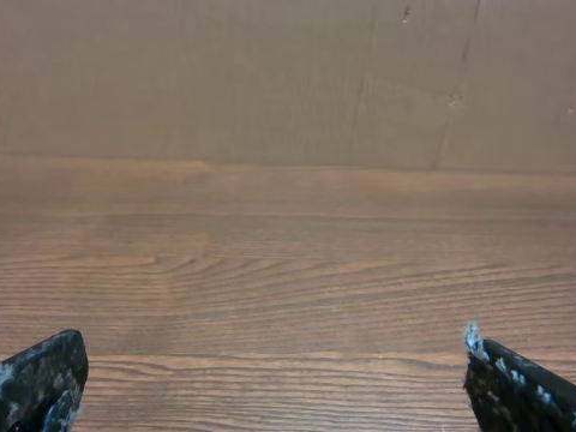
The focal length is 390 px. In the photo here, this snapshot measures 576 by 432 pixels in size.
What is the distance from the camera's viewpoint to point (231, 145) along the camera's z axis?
24.05 inches

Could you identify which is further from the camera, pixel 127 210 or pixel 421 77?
pixel 421 77

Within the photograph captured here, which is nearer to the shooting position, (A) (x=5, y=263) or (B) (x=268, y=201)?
(A) (x=5, y=263)

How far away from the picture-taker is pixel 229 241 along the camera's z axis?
1.401ft

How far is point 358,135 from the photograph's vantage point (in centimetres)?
61.7

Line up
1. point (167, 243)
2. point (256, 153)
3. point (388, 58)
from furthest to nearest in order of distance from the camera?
point (256, 153) > point (388, 58) > point (167, 243)

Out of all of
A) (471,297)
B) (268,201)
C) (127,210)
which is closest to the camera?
(471,297)

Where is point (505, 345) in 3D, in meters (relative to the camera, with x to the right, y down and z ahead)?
(0.182, 0.108, 0.325)

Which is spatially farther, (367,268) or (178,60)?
(178,60)

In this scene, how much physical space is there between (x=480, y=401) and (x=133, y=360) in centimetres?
25.9

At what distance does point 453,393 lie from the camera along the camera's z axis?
281 millimetres

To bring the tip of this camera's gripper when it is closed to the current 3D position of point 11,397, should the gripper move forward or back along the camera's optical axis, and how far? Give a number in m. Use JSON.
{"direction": "back", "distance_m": 0.028}

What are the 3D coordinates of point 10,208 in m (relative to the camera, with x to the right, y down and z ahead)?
(-0.330, -0.009, 0.455)

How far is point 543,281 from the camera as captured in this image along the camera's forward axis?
15.92 inches

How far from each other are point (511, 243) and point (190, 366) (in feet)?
1.288

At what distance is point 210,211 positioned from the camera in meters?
0.479

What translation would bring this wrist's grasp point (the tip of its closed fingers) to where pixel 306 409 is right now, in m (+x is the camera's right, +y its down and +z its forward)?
(0.015, 0.097, 0.166)

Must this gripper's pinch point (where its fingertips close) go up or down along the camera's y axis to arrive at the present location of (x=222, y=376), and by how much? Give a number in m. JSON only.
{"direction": "down", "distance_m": 0.082}

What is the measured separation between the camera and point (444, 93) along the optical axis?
0.593 metres

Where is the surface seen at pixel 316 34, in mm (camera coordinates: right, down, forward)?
(39, -253, 542)

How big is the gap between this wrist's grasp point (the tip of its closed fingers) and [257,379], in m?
0.203

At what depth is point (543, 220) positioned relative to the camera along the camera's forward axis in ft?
1.707

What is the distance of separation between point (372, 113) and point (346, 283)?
32.3cm

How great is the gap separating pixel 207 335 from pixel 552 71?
2.045 feet

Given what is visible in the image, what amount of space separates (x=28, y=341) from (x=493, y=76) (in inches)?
25.96

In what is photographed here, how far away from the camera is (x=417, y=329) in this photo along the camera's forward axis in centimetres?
33.4

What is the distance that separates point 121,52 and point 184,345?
431 millimetres
